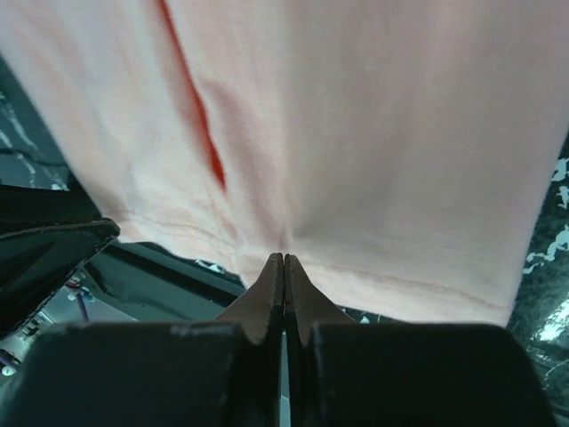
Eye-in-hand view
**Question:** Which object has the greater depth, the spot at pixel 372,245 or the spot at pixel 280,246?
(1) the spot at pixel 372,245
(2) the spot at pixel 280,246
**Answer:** 2

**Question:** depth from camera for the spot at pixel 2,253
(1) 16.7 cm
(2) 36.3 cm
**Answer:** 1

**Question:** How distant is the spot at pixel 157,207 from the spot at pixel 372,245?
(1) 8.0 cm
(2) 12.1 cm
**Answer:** 2

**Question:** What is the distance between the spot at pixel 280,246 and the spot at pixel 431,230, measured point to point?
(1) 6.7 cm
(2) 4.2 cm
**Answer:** 1

